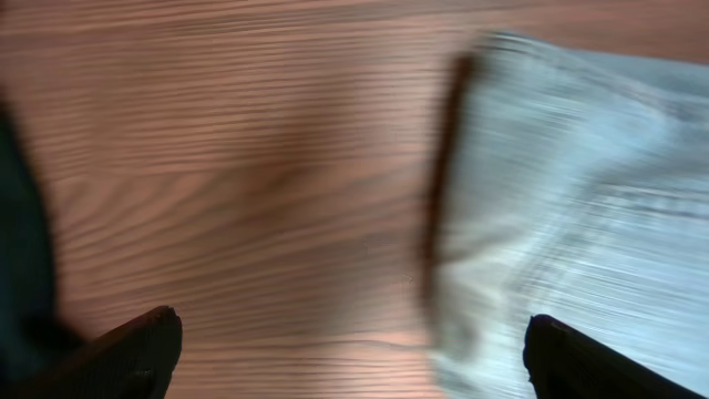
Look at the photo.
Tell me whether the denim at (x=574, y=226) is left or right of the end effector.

Right.

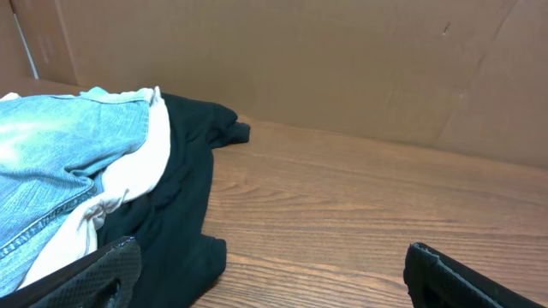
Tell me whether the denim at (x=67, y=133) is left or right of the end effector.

Left.

